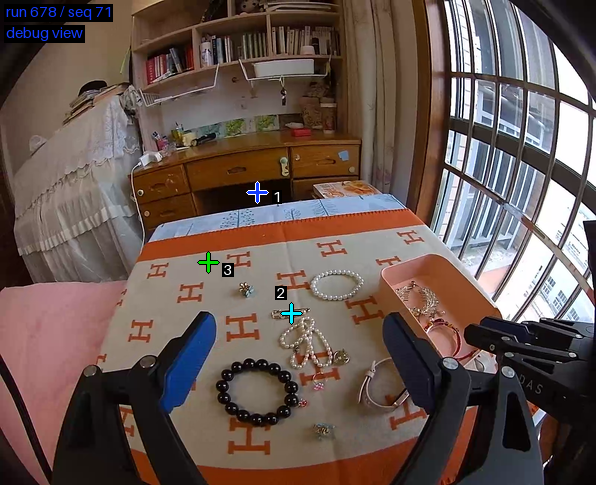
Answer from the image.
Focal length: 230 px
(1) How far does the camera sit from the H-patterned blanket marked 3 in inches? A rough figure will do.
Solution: About 16 inches
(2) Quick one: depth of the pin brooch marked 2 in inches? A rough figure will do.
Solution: About 12 inches
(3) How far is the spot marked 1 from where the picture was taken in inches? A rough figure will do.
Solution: About 43 inches
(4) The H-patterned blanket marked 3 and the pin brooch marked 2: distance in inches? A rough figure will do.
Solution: About 8 inches
